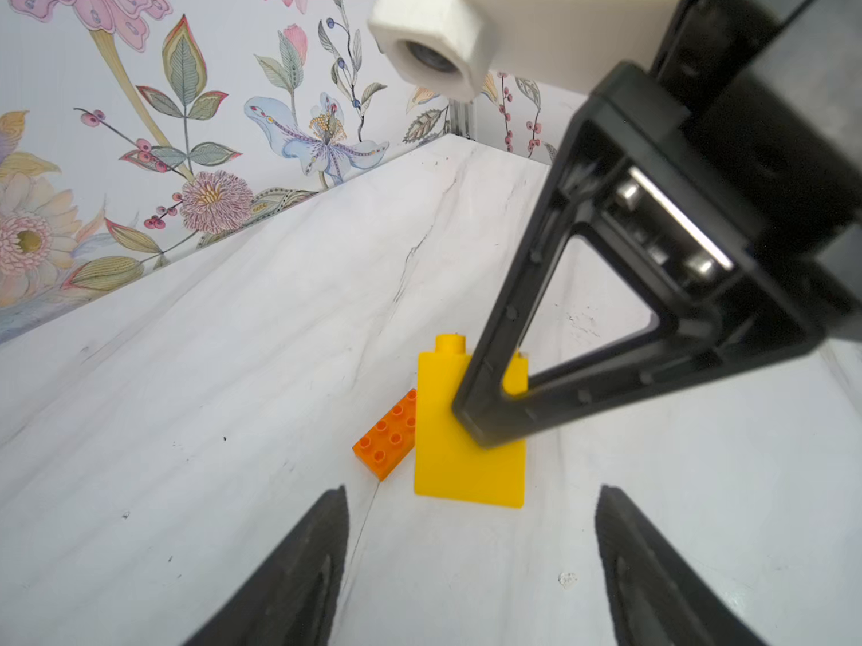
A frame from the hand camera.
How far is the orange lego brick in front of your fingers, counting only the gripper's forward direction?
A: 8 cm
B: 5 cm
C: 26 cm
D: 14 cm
D
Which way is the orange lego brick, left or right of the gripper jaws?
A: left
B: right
A
